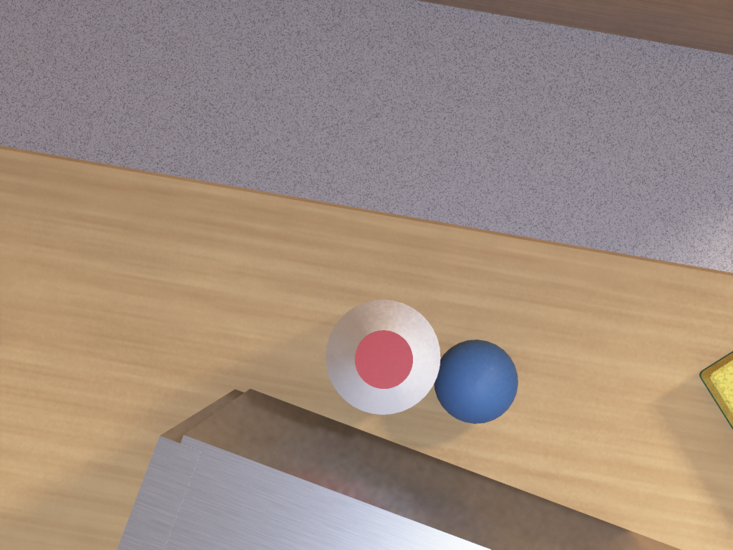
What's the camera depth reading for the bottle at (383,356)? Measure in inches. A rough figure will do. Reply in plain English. Depth: 36 inches.
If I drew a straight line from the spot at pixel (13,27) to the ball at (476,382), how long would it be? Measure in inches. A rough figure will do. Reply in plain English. 39 inches or so.
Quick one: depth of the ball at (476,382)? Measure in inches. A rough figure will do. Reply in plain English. The camera is 40 inches from the ball at (476,382).
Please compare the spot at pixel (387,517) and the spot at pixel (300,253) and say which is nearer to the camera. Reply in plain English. It looks like the spot at pixel (387,517) is nearer.
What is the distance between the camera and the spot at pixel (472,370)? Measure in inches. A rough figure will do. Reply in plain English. 41 inches or so.
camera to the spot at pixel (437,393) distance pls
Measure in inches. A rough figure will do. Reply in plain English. The spot at pixel (437,393) sits about 41 inches away.
